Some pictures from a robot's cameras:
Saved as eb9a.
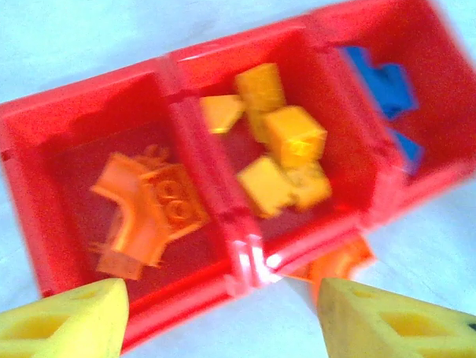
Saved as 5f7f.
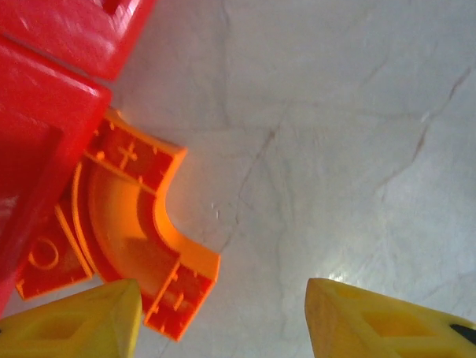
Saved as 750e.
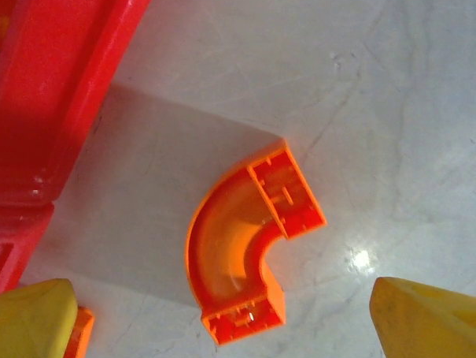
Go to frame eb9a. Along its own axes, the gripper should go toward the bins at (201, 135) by 0.013 m to the left and 0.007 m up.
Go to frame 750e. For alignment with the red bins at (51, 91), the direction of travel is left.
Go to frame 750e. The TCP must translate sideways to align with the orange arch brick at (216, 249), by 0.002 m to the left.
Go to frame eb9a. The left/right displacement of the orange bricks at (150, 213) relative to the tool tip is 0.052 m to the left.
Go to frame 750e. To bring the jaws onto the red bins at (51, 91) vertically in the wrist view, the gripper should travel 0.057 m up.
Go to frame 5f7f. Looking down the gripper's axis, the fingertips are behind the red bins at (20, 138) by 0.006 m.
